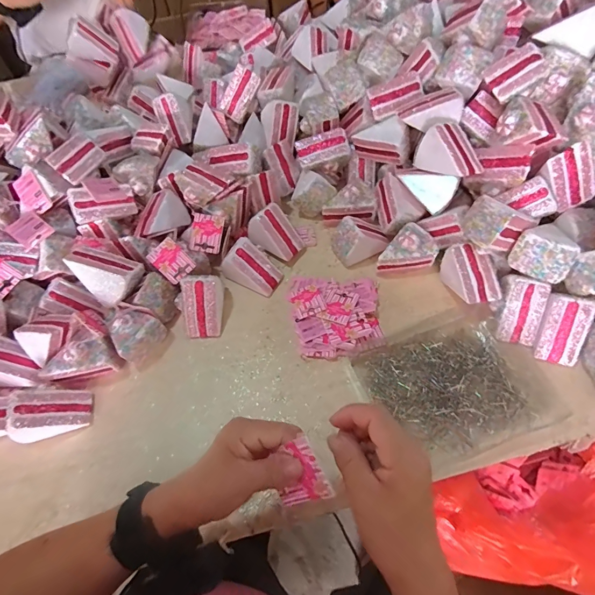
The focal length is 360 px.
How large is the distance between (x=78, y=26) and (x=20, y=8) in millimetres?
190

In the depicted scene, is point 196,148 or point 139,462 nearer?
point 139,462

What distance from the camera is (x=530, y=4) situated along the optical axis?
58.6 centimetres

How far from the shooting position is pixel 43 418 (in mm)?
467

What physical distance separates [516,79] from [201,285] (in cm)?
53.4

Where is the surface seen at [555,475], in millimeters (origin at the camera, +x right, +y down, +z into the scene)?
(401, 276, 558)

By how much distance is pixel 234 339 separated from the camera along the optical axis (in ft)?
1.80

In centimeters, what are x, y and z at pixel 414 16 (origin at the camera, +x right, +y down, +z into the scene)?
(19.3, -46.4, 59.4)

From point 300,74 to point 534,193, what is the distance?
1.711 feet

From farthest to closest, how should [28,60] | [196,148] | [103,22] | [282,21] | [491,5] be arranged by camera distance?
[28,60] > [282,21] > [103,22] > [196,148] > [491,5]

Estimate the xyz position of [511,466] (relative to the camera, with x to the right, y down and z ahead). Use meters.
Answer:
(0.340, 0.269, 0.570)

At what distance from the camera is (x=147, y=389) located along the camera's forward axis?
521mm

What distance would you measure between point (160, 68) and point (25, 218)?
0.52 meters

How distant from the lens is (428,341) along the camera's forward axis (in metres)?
0.52

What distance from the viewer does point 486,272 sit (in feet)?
1.66

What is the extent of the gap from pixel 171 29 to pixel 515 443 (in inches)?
71.99

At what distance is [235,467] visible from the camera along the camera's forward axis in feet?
0.92

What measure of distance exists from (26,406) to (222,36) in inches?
39.27

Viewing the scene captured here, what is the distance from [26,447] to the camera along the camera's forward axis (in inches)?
19.31

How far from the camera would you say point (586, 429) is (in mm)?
454

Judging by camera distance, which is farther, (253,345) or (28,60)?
(28,60)

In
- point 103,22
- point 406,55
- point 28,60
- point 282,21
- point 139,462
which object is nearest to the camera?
point 139,462

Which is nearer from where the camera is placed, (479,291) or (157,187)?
(479,291)
